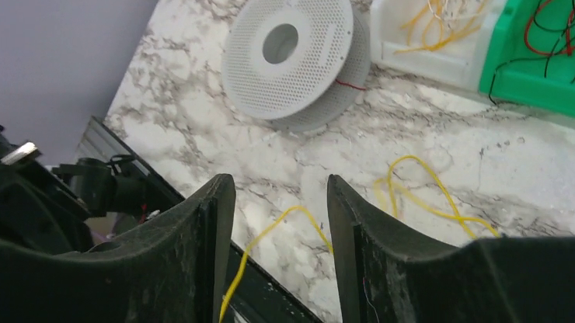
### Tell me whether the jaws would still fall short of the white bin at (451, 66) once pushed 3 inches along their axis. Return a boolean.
true

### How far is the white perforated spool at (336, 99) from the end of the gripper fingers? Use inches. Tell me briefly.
Looks like 11.9 inches.

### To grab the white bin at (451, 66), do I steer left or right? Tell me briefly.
Right, no doubt.

